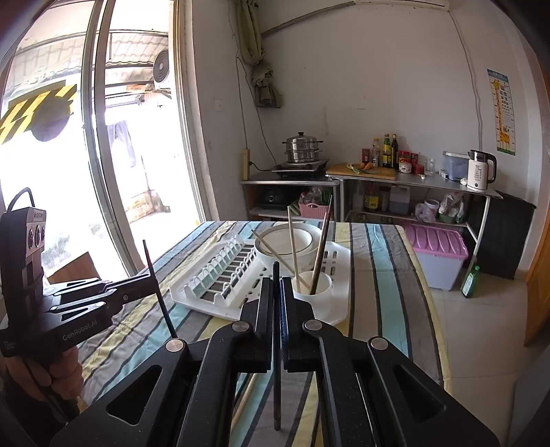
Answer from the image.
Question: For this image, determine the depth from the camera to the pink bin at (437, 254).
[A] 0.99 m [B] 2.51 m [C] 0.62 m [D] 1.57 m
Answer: A

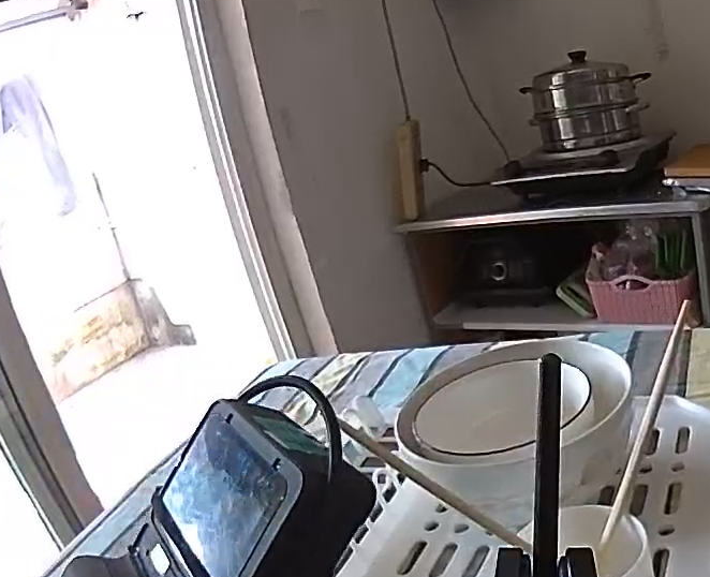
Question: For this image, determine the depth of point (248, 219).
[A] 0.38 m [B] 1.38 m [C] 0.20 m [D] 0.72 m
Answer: B

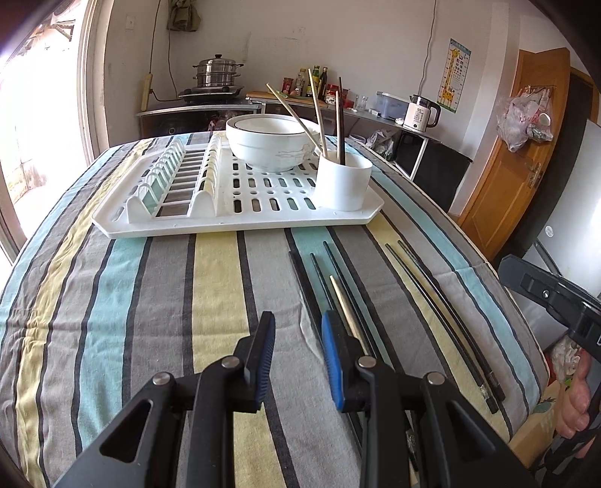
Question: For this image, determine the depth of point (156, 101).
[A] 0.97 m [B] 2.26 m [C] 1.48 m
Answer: A

